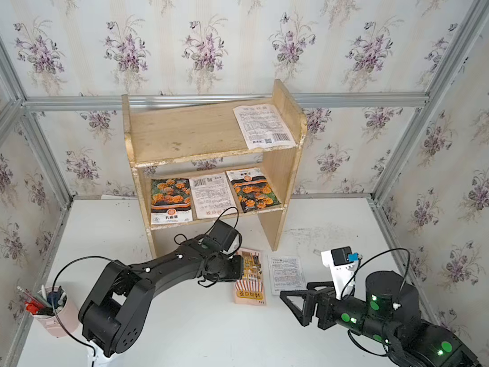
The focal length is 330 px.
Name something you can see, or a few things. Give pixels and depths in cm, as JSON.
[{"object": "white barcode seed bag", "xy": [259, 124], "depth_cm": 78.2}]
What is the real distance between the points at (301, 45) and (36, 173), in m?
0.900
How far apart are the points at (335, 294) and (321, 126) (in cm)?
67.6
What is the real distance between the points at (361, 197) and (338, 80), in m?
0.494
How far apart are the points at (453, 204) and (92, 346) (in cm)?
98.0
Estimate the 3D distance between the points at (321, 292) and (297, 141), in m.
0.356
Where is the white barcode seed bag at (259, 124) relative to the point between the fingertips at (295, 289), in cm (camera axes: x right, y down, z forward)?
-5.9, -37.5, 10.2
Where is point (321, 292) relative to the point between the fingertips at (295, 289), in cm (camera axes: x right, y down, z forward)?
2.2, -1.3, -9.7
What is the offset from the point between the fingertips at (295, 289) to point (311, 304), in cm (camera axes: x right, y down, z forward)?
0.2, 0.7, -10.5
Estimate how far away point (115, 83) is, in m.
0.942
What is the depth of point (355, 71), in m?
0.933
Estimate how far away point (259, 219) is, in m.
1.166
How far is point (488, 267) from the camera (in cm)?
82.1
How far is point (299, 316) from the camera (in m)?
0.597
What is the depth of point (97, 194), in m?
1.251
